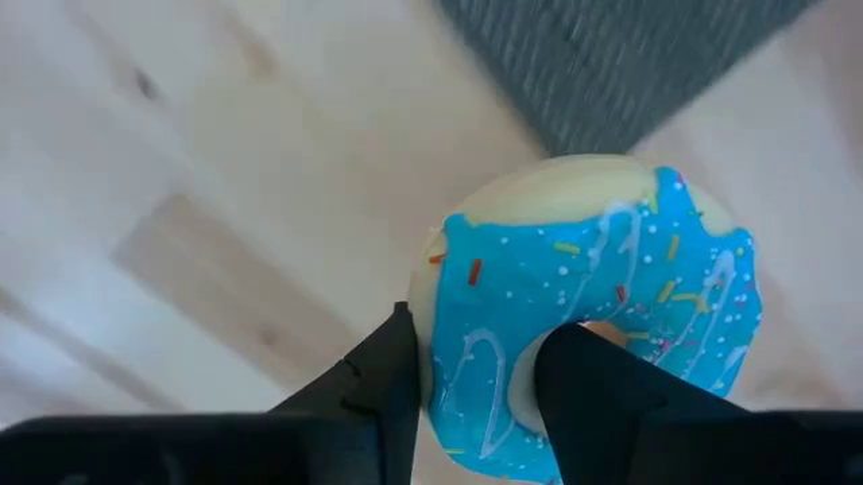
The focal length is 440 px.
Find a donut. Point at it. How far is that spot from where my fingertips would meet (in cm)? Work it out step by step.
Where the fingertips would meet: pixel (474, 320), depth: about 10.9 cm
Donut: pixel (588, 240), depth: about 7.5 cm
Ahead = object depth - fingertip depth = 7.5 - 10.9 = -3.4 cm
Right of the fingertips: about 1.6 cm
Down from the fingertips: about -1.9 cm
Straight-line distance = sqrt(ahead^2 + right^2 + down^2) = sqrt((-3.4)^2 + 1.6^2 + (-1.9)^2) = 4.2 cm
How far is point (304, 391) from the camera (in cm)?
6.4
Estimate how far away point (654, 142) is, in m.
0.147
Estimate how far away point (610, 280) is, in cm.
7.8
